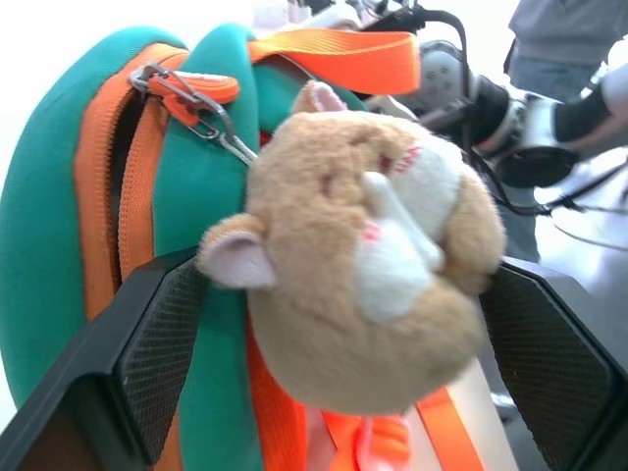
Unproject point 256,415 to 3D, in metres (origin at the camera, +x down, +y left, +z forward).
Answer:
(0.048, 0.016, 0.104)

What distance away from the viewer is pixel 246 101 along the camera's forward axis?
109mm

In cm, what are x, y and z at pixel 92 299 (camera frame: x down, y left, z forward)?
(1.6, 5.6, 9.7)

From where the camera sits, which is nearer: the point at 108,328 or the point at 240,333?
the point at 108,328

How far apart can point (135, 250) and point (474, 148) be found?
1.006 feet

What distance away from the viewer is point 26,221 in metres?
0.094

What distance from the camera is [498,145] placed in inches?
12.69

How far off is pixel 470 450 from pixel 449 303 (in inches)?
10.28

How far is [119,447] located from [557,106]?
14.38 inches

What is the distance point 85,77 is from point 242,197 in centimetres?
5.3

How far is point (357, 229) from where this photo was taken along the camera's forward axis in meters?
0.078

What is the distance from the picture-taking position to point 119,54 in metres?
0.111

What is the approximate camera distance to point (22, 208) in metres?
0.094

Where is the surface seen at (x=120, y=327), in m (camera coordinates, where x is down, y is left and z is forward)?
(0.015, 0.031, 0.062)

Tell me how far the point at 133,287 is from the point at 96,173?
40 millimetres

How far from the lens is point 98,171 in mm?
95

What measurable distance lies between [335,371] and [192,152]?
0.064m

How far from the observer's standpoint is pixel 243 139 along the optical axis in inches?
4.12

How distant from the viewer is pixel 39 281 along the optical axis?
0.094m

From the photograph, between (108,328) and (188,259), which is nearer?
(108,328)
